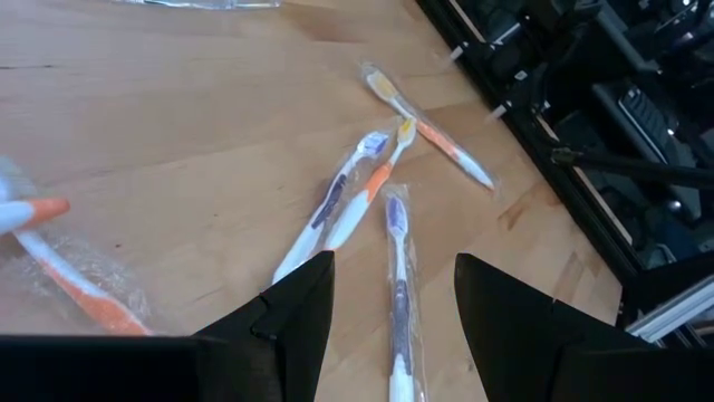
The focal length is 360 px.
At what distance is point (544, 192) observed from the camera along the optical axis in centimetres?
50.1

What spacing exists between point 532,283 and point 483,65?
1.084 ft

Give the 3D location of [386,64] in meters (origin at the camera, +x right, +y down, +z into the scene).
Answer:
(0.029, -0.157, 0.404)

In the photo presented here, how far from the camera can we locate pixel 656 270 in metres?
0.49

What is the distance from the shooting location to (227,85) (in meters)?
0.25

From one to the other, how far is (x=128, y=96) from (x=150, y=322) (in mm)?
128

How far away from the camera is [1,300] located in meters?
0.13

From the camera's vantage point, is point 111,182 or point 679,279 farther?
point 679,279

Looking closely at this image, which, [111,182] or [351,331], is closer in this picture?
[111,182]

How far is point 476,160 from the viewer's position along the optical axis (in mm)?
422

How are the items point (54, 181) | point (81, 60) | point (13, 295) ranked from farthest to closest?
point (81, 60) > point (54, 181) > point (13, 295)

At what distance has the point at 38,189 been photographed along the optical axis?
15.7 cm

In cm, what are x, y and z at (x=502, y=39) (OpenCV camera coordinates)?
(20.9, -24.2, 52.6)

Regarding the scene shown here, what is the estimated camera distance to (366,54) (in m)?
0.39

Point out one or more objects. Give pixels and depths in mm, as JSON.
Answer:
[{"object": "wrapped brush", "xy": [398, 293], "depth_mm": 247}]

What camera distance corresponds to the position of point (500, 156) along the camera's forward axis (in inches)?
18.33

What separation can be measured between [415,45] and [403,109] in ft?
0.54

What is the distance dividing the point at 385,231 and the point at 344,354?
9.8 cm
